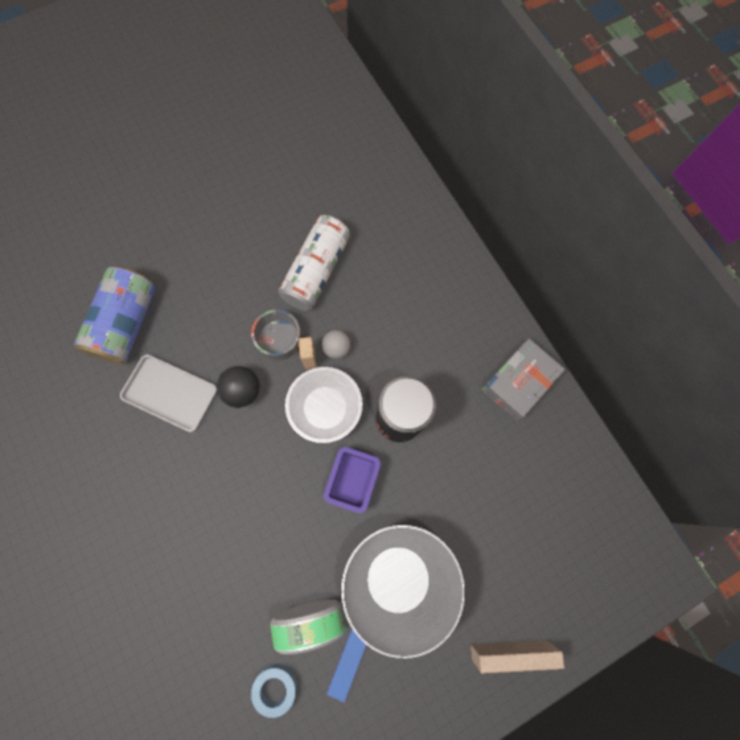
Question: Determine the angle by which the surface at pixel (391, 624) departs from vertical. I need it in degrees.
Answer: 35 deg.

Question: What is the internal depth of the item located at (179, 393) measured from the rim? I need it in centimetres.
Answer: 1.1 centimeters.

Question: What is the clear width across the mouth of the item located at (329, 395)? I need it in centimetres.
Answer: 9.4 centimeters.

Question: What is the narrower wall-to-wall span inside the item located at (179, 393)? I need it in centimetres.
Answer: 6.6 centimeters.

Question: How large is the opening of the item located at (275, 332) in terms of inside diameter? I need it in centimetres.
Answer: 6.0 centimeters.

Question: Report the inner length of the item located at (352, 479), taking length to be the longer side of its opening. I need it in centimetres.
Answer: 6.1 centimeters.

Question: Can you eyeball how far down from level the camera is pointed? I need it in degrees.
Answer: 76 deg.

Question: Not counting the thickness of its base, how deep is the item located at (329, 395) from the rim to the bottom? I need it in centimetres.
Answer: 2.7 centimeters.

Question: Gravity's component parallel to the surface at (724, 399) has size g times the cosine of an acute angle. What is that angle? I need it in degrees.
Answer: 0 deg.

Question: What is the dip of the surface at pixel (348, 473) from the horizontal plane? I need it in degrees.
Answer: 0 deg.

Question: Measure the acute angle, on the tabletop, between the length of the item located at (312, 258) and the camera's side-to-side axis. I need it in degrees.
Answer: 65 deg.

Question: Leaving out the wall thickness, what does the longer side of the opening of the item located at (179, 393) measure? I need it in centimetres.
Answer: 11.2 centimeters.

